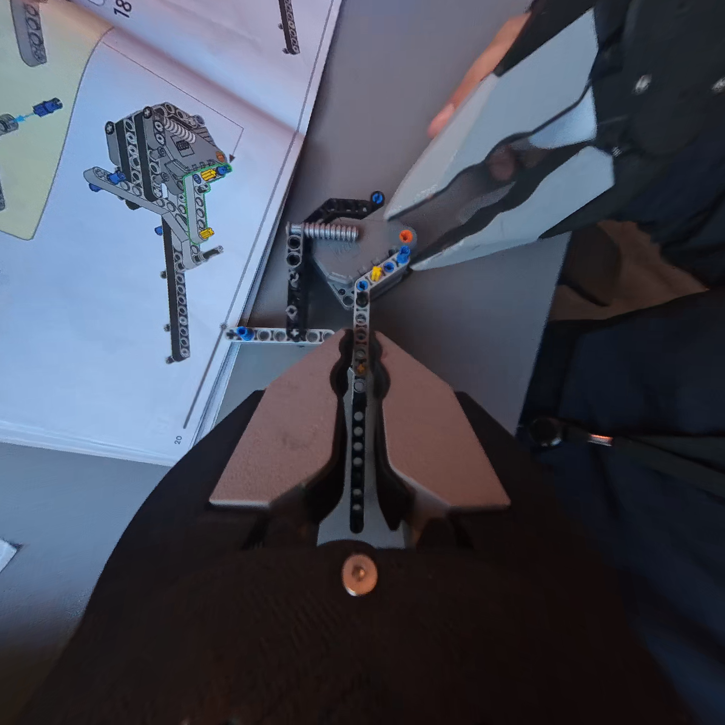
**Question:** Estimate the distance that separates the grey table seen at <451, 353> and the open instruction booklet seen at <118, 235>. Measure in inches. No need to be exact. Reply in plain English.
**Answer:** As the crow flies, the grey table seen at <451, 353> to the open instruction booklet seen at <118, 235> is 8 in.

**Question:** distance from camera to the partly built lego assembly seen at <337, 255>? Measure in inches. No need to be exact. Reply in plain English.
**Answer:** The partly built lego assembly seen at <337, 255> has a depth from the camera of 6 in.

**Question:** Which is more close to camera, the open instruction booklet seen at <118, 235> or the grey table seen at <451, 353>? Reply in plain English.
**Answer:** Of the open instruction booklet seen at <118, 235> and the grey table seen at <451, 353>, the lower depth value goes to the open instruction booklet.

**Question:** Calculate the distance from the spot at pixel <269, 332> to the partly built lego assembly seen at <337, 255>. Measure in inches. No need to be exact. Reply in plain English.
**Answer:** The distance separating the spot at pixel <269, 332> and the partly built lego assembly seen at <337, 255> is roughly 2 in.

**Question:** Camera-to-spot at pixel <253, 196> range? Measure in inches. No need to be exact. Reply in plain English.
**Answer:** The distance between the lens and the spot at pixel <253, 196> is 6 in.

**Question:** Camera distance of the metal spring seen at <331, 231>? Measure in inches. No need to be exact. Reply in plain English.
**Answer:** The picture puts the metal spring seen at <331, 231> at a depth of 6 in.

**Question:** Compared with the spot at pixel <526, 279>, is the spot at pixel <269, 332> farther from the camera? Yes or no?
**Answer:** No

